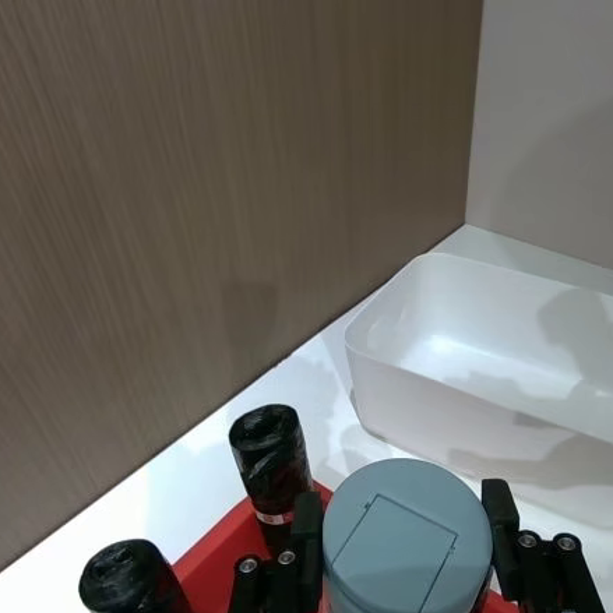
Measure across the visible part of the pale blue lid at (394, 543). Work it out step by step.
Physical size ≈ 5.0 cm
Edges: (323, 553), (491, 530)
Size in pixels = sqrt((491 - 323)^2 + (553 - 530)^2) = 170 px
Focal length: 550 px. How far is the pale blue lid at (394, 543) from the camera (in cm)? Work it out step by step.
Depth = focal length * physical size / size in pixels = 550 * 5.0 / 170 = 16.2 cm
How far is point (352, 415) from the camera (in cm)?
59.5
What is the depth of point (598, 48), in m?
0.674
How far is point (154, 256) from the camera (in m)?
0.469
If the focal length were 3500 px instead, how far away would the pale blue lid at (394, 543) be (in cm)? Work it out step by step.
Depth = focal length * physical size / size in pixels = 3500 * 5.0 / 170 = 102.9 cm
